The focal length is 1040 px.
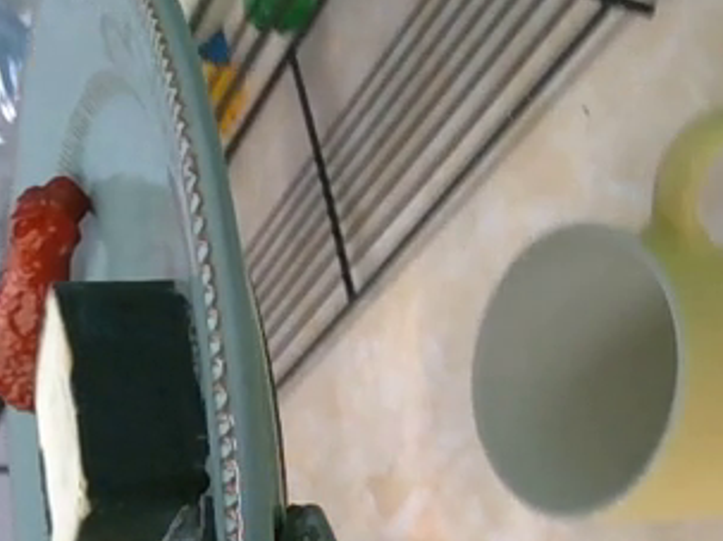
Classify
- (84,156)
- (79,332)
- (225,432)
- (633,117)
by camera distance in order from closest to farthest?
(225,432), (79,332), (84,156), (633,117)

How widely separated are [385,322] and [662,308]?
0.812 ft

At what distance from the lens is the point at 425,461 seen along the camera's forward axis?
0.499 m

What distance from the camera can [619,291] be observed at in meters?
0.302

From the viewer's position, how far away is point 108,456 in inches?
5.75

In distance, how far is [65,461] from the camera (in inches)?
6.01

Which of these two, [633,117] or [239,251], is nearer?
[239,251]

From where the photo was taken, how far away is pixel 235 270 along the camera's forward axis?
0.114 m

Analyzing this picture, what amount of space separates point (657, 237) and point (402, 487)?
27.7 centimetres

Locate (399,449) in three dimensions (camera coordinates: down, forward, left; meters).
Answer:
(0.091, 0.519, -0.018)

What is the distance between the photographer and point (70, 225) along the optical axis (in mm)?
234

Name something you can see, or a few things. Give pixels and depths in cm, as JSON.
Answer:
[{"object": "yellow mug", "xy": [705, 377], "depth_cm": 25.2}]

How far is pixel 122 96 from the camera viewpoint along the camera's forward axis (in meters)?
0.203

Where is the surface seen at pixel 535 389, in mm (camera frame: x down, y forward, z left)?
(36, 313, -52)

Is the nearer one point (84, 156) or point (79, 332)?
point (79, 332)

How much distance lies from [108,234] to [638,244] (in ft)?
0.431

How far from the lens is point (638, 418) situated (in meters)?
0.316

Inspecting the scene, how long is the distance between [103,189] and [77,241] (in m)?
0.019
